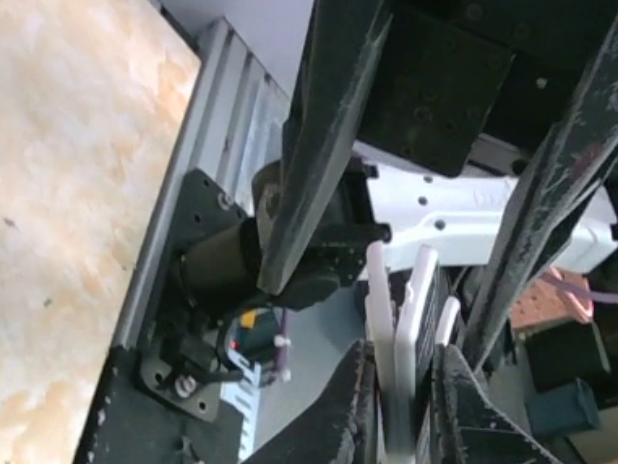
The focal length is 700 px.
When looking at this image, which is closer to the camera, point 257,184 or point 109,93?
point 257,184

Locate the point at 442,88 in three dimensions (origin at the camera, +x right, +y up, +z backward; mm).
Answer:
(40, 42, -205)

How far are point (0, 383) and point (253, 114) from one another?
1.294 feet

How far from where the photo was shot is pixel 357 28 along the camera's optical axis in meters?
0.176

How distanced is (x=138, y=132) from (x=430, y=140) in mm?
371

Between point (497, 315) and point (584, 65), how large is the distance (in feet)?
0.244

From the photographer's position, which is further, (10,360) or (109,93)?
(109,93)

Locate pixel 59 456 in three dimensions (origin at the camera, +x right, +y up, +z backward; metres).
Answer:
(-0.130, -0.119, -0.383)

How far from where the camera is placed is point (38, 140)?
46.0 centimetres

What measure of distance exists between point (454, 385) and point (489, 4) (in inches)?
4.62

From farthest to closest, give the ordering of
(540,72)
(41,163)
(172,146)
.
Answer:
(172,146), (41,163), (540,72)

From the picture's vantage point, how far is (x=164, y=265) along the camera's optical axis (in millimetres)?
498

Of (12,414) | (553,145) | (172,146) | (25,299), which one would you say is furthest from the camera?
(172,146)

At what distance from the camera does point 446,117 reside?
209 millimetres

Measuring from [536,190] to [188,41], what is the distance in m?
0.560

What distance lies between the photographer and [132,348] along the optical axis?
0.455m

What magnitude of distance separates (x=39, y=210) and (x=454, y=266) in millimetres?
268

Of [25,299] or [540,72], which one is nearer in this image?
[540,72]

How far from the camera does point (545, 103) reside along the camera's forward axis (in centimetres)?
20.0

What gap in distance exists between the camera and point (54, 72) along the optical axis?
495 mm

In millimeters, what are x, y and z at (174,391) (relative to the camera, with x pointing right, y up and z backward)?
(-84, -102, -458)

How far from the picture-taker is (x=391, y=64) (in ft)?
0.680

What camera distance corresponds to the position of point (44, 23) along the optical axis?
50.5cm
